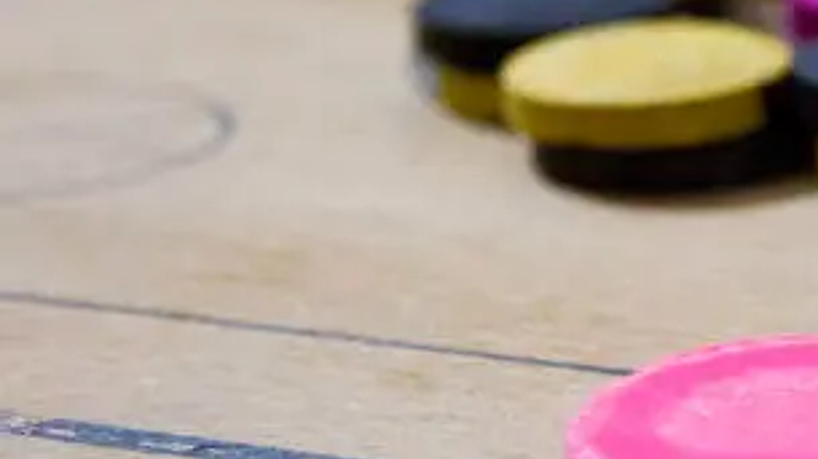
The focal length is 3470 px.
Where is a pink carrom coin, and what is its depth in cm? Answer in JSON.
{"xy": [811, 444], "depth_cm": 29.4}
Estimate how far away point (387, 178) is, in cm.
37.7
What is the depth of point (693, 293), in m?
0.34
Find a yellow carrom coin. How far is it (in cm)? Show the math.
Location: (645, 84)
Endpoints: (502, 95), (789, 71)
Size in pixels = √((789 − 502)² + (95 − 71)²) = 288 px
Physical size ≈ 3.1 cm
Depth = focal length × physical size / size in pixels = 3470 × 3.1 / 288 = 37.4 cm
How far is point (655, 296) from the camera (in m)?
0.34
